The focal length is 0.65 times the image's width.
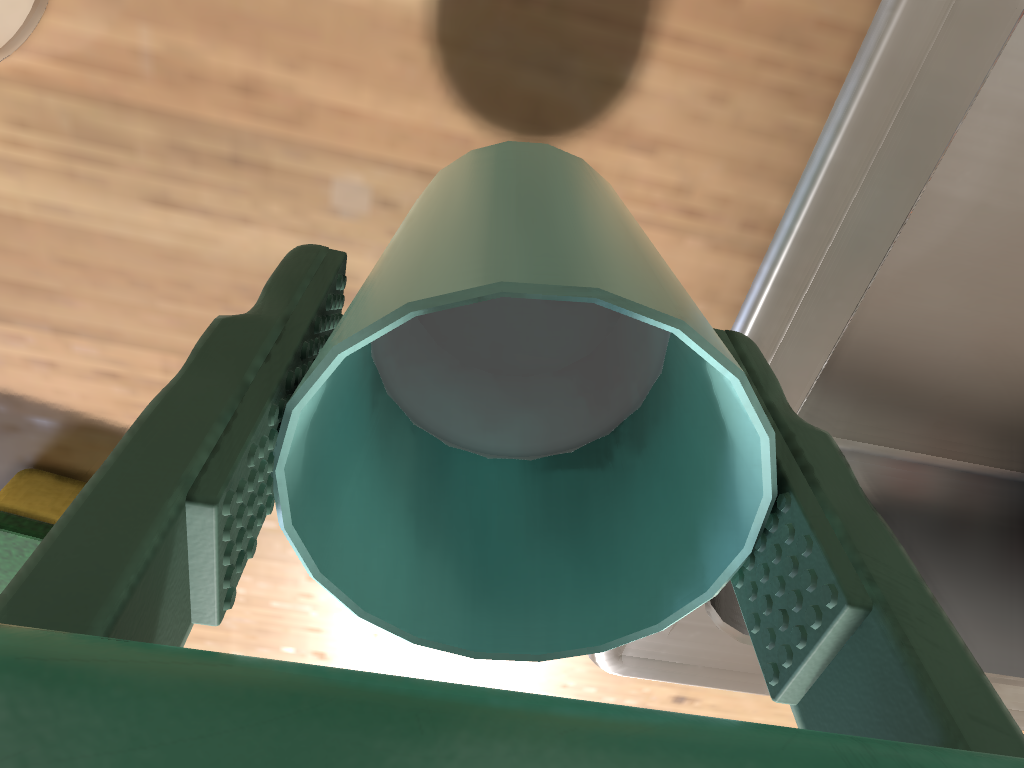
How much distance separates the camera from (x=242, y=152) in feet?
0.667

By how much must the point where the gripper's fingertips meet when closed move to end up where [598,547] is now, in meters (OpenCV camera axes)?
(0.015, 0.045, -0.012)

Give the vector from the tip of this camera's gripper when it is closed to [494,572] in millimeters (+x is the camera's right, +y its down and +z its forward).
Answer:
(-5, 50, -13)

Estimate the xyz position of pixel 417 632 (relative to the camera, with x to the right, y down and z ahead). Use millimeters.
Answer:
(-16, 43, 117)

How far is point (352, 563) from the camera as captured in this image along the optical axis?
0.378 ft

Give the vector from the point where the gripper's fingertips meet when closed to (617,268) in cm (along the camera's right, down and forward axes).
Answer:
(1.2, -0.3, -5.4)

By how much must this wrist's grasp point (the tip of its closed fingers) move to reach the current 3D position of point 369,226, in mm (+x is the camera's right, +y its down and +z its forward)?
(-47, -37, 70)

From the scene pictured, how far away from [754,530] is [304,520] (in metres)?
0.069

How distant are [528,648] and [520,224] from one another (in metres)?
0.073

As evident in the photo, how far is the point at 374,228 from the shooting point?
0.710 feet

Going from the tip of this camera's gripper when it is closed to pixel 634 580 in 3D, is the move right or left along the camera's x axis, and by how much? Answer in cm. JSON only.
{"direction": "right", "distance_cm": 2.0}

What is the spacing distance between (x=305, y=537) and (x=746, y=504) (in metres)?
0.068

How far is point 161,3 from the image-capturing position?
0.597 ft

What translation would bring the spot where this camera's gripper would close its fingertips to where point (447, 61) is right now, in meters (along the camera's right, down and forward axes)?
(-0.020, -0.078, 0.044)

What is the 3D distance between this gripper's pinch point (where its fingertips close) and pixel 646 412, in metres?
0.033

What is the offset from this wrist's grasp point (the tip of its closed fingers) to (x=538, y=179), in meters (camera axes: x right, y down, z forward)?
(0.003, -0.026, -0.017)

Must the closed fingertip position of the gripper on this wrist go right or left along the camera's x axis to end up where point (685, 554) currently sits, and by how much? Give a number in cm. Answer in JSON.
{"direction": "right", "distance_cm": 2.8}

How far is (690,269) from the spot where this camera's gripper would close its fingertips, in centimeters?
10.1

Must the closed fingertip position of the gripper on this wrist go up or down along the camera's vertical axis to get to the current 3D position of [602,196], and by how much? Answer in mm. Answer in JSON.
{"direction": "up", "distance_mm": 24}

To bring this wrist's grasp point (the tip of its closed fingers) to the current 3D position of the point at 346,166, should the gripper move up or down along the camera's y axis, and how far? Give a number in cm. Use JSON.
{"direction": "up", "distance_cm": 5.3}
